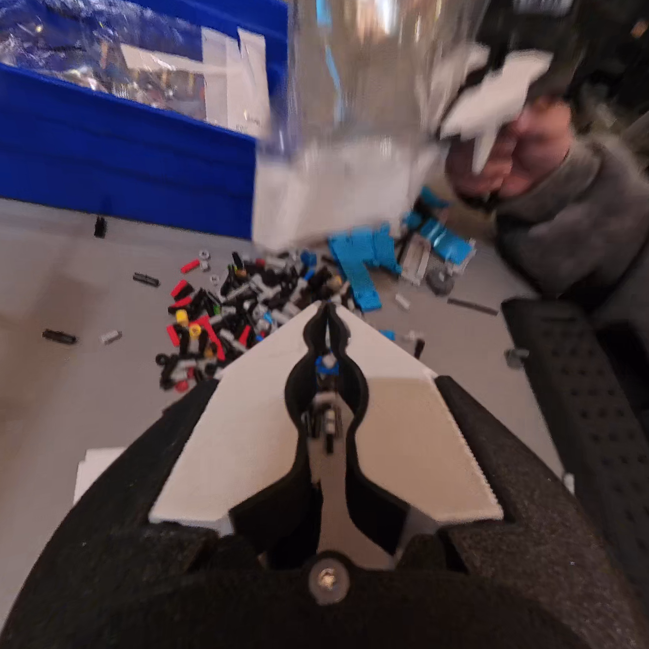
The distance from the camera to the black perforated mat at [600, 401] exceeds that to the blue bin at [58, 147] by 11.4 cm.
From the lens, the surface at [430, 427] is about 7.9 cm away.
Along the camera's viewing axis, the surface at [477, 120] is 21.6 cm out.
